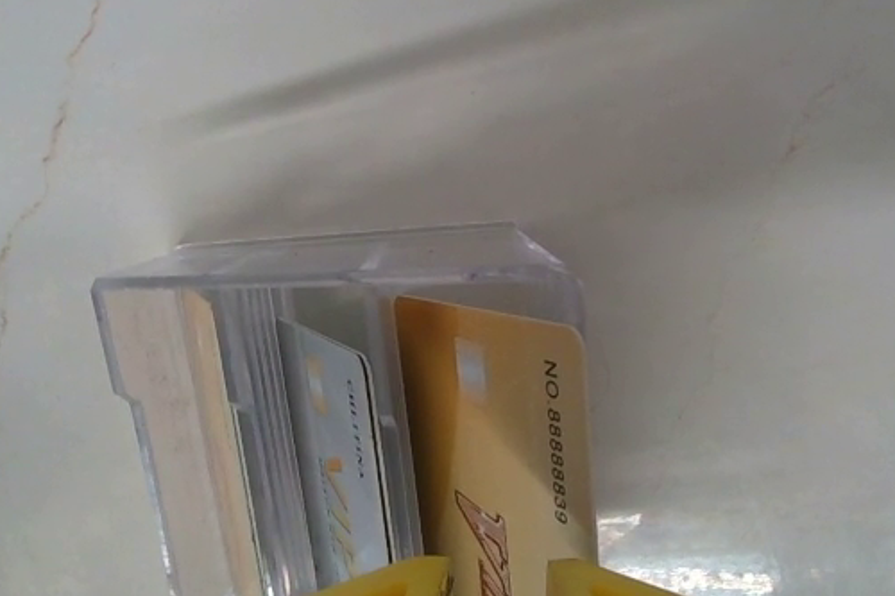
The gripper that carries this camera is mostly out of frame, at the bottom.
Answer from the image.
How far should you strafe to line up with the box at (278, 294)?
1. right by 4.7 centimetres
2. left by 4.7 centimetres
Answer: 2. left by 4.7 centimetres
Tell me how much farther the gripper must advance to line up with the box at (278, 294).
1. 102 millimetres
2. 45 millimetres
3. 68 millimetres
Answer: 3. 68 millimetres
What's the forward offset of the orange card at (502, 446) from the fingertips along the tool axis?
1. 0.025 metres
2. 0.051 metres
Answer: 1. 0.025 metres
